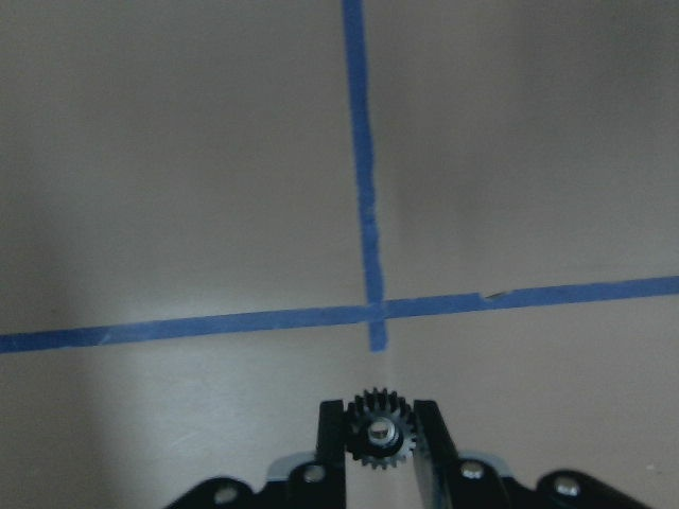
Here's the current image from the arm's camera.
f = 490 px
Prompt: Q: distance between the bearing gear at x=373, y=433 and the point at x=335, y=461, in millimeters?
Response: 27mm

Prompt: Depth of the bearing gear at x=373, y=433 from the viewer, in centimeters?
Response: 14.3cm

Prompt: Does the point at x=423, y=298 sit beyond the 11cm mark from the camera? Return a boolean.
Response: true

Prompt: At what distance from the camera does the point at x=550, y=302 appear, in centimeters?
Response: 25.9cm

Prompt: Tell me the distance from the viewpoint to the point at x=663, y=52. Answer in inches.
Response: 9.4in

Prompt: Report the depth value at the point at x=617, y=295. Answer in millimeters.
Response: 259mm

